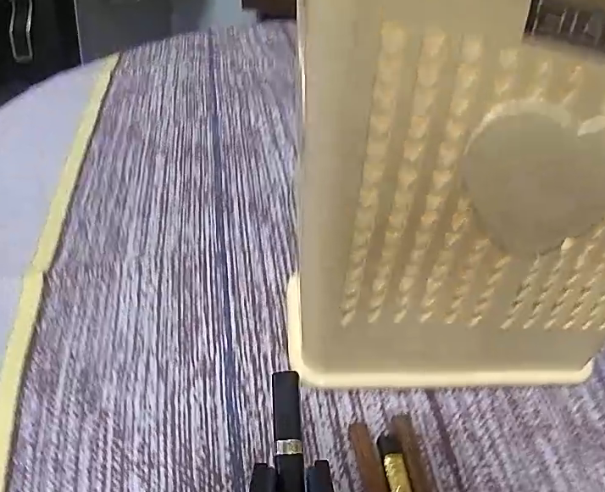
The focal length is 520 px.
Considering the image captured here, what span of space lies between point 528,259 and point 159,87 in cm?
32.3

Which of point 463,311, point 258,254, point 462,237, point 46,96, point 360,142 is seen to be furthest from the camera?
point 46,96

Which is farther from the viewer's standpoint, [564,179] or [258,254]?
[258,254]

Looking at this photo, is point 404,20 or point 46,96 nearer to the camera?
point 404,20

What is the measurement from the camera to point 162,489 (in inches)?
6.05

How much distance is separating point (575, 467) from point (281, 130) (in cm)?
25.9

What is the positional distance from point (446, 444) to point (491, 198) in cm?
9.4

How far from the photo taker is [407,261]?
5.95 inches

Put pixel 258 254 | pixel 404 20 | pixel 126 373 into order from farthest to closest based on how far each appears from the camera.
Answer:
pixel 258 254, pixel 126 373, pixel 404 20

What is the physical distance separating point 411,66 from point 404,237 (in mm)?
52

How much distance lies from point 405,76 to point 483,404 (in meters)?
0.133

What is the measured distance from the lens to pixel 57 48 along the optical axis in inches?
25.13

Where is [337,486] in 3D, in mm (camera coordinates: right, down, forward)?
(12, 79, 158)

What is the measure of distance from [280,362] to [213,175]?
13.6 cm

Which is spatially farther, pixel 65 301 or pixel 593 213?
pixel 65 301

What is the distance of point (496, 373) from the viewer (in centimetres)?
19.1

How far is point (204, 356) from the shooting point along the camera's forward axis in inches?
7.76

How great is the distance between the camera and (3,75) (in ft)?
2.334

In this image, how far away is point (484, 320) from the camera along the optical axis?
0.169 metres

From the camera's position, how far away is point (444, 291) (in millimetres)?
160

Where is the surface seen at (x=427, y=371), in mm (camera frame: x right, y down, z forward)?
(48, 47, 189)

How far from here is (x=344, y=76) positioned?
4.34 inches

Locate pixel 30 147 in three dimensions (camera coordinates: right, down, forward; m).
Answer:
(-0.185, -0.076, 0.322)
